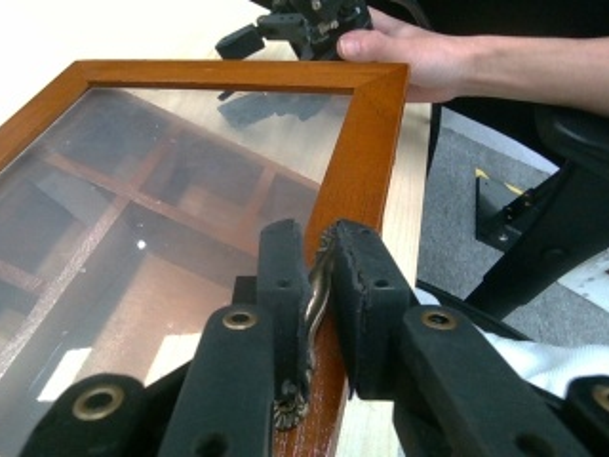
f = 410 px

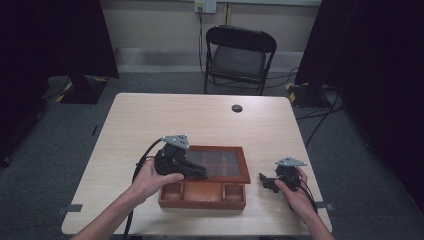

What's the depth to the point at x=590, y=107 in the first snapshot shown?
Somewhere near 35.3 centimetres.

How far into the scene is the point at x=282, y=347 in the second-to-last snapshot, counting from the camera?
The depth is 8.1 centimetres.

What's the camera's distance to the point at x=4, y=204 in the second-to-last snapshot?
About 19.0 centimetres from the camera.

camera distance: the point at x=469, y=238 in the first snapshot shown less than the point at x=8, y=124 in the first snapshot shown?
nope

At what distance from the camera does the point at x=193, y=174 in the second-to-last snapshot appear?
It's roughly 20.1 centimetres from the lens.

